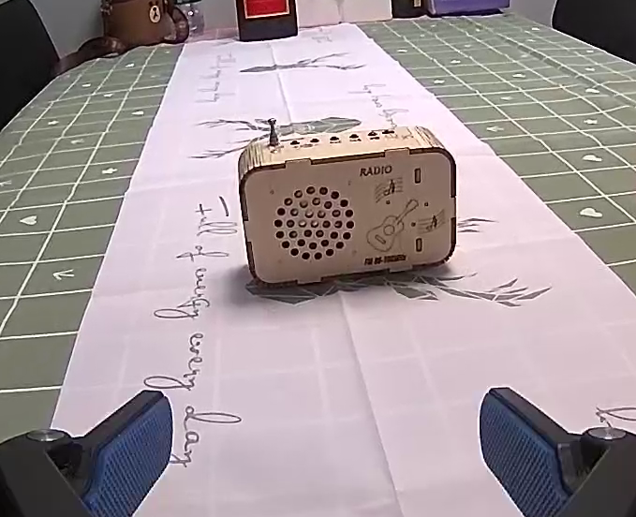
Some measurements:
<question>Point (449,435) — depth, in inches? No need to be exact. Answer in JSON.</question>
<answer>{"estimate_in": 10}</answer>
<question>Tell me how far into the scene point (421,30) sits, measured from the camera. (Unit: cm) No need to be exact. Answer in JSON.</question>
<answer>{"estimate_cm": 107}</answer>
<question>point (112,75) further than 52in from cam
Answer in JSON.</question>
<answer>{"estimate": false}</answer>
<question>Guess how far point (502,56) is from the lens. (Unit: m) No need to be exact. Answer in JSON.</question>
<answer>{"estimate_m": 0.86}</answer>
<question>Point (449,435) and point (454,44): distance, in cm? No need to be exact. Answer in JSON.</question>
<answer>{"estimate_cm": 79}</answer>
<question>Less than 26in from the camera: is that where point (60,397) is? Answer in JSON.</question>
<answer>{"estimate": true}</answer>
